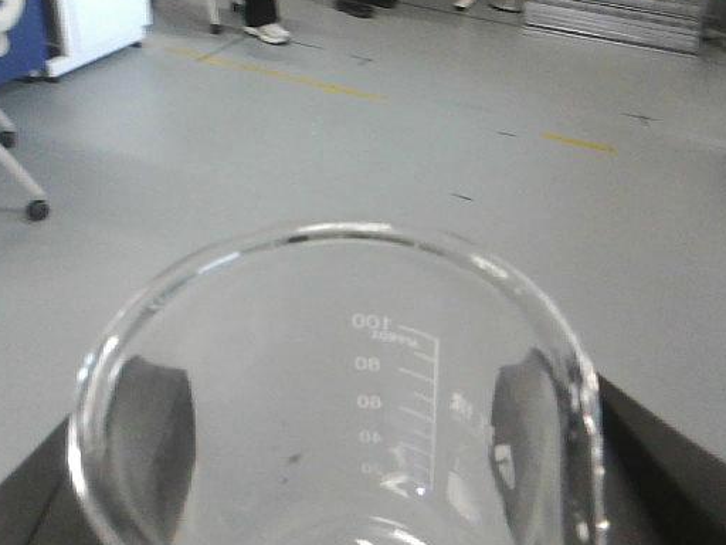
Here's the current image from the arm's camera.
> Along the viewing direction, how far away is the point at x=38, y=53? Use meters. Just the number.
2.72
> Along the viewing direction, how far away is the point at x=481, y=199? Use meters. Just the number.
2.41
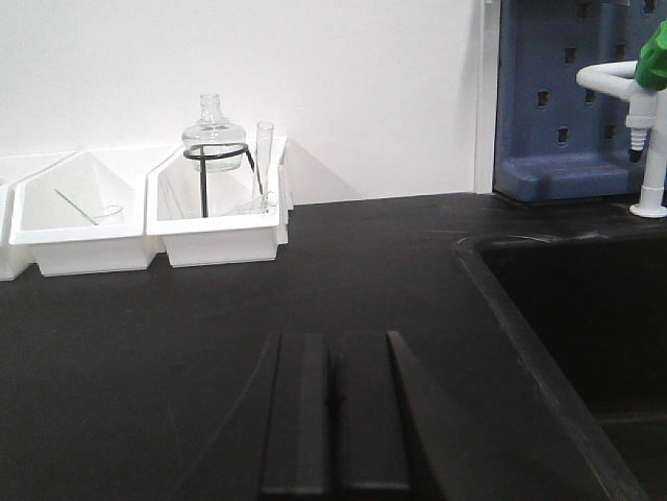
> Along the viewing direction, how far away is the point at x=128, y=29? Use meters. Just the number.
0.74
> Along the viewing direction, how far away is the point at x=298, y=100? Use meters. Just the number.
0.79
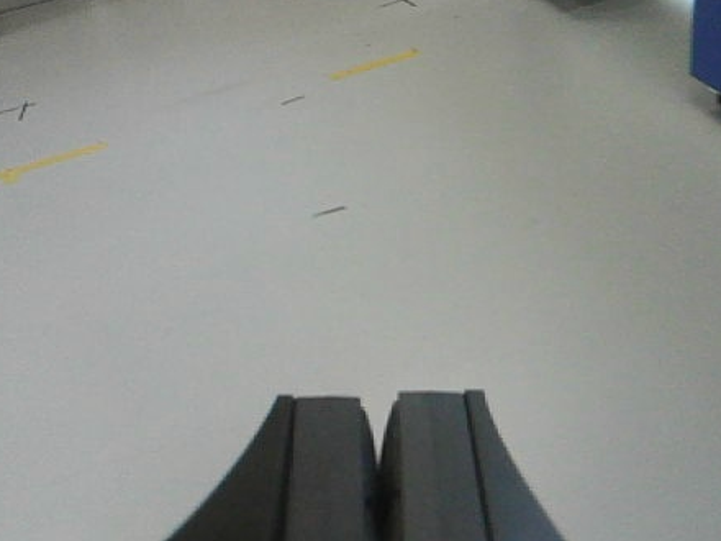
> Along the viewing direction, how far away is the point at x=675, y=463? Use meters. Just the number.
1.15
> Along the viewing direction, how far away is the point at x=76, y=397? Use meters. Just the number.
1.50
